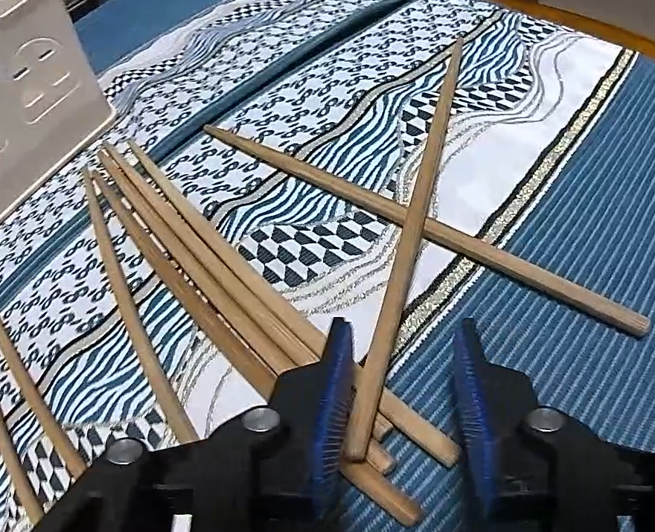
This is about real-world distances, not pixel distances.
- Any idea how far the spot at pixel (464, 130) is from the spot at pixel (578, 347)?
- 12.0 centimetres
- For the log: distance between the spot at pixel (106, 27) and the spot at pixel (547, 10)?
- 42.5 centimetres
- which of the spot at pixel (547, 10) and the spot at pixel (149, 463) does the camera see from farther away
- the spot at pixel (547, 10)
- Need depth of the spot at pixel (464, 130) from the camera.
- 20.9 centimetres
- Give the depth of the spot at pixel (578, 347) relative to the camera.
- 13.8 centimetres
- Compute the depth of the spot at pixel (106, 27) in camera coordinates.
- 39.7 centimetres
